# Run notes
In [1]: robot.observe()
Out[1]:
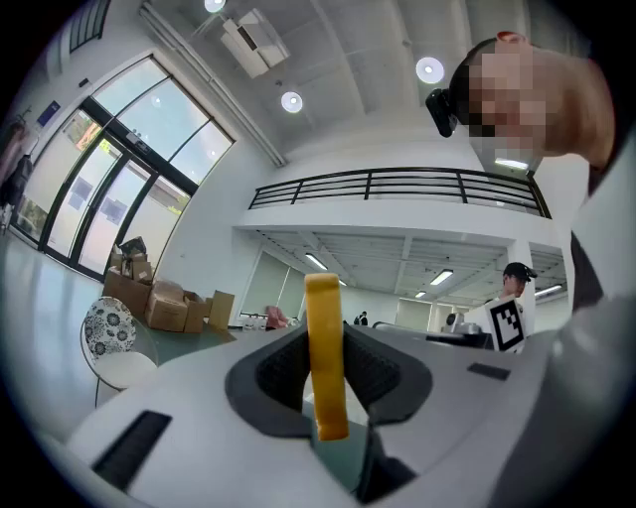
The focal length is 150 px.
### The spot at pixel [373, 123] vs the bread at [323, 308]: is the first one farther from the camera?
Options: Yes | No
Yes

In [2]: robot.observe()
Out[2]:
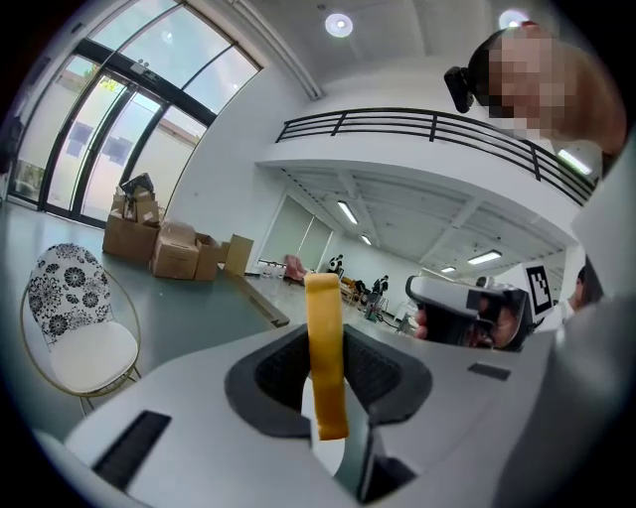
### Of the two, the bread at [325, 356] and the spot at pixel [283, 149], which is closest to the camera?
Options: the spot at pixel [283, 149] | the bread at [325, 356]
the bread at [325, 356]

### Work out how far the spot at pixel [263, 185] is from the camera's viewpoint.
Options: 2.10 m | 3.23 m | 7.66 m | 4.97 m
3.23 m

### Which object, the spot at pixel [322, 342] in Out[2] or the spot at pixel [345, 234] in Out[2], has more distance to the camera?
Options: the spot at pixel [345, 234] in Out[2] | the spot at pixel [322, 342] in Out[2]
the spot at pixel [345, 234] in Out[2]

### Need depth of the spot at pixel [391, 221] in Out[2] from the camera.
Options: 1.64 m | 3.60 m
3.60 m

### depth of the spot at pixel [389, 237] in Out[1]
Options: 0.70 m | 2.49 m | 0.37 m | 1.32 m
2.49 m

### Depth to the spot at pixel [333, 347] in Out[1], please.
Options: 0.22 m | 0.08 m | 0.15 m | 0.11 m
0.11 m

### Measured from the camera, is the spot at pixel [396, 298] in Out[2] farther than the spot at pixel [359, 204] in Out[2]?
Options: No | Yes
Yes

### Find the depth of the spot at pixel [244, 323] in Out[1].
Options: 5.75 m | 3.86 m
3.86 m

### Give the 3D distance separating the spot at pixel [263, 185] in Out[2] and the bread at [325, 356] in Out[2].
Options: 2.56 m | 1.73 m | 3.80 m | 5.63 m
3.80 m

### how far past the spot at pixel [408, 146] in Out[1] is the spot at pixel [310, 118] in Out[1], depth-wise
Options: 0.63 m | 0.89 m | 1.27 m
0.89 m

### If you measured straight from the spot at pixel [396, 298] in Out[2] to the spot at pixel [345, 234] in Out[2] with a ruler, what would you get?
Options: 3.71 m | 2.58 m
3.71 m

